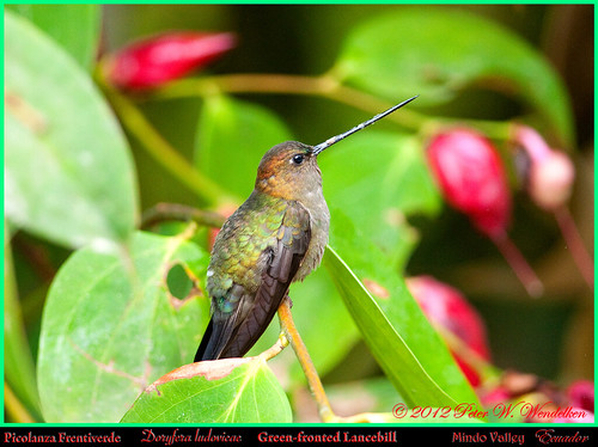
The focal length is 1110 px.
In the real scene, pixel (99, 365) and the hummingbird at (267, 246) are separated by 2.5 inches, point to point.
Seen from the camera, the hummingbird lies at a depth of 12.6 inches.
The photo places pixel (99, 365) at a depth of 13.2 inches.
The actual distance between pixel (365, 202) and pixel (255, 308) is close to 6.7 inches.
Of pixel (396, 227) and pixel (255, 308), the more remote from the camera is pixel (396, 227).
